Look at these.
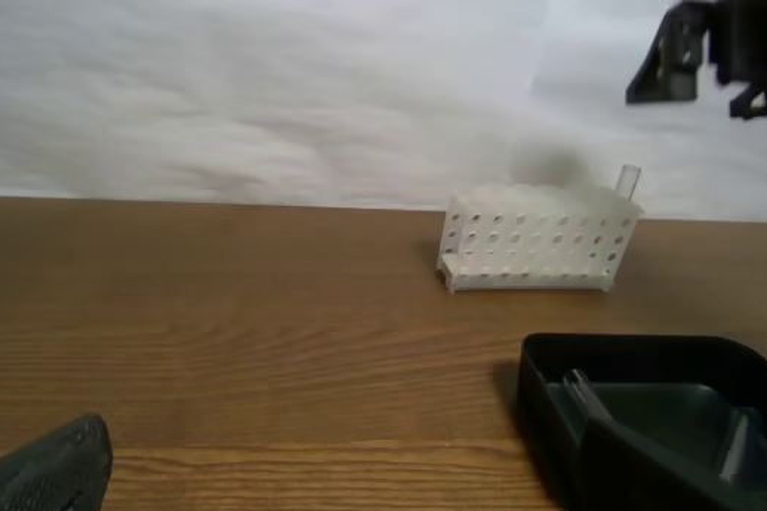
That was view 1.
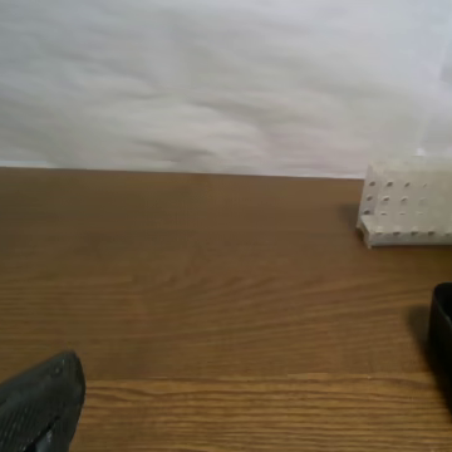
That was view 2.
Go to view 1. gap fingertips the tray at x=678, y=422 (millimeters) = 352
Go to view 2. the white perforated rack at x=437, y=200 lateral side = right
